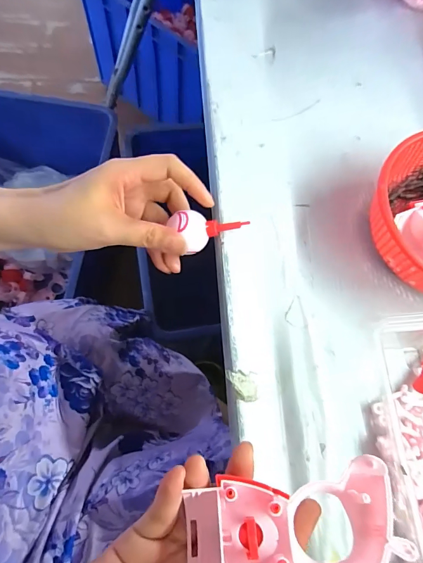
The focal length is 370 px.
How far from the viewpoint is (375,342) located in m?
0.26

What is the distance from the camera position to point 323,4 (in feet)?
1.33

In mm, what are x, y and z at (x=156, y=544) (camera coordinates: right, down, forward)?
(-29, 139, 185)

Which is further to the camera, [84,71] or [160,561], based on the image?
[84,71]

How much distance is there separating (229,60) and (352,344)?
0.949 ft

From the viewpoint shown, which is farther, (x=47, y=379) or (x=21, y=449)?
(x=47, y=379)

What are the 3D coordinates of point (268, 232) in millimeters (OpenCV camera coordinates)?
(45, -38, 295)

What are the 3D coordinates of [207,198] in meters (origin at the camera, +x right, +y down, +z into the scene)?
(-0.004, -0.063, 0.287)

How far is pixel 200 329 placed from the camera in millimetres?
663

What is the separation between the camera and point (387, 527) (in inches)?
6.63

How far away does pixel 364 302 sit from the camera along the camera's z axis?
10.91 inches

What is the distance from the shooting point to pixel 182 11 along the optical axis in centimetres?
131.3

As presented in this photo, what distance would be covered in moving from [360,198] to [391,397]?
164mm

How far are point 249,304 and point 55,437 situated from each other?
0.23 meters

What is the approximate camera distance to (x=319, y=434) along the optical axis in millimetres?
240

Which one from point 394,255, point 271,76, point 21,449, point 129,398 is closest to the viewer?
point 394,255

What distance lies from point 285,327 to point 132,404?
0.28 m

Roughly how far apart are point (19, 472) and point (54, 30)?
5.343 feet

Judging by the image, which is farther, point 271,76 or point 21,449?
point 271,76

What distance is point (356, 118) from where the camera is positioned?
35.1cm

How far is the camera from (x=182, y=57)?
0.95 meters

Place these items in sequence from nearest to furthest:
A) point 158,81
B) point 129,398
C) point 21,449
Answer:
1. point 21,449
2. point 129,398
3. point 158,81
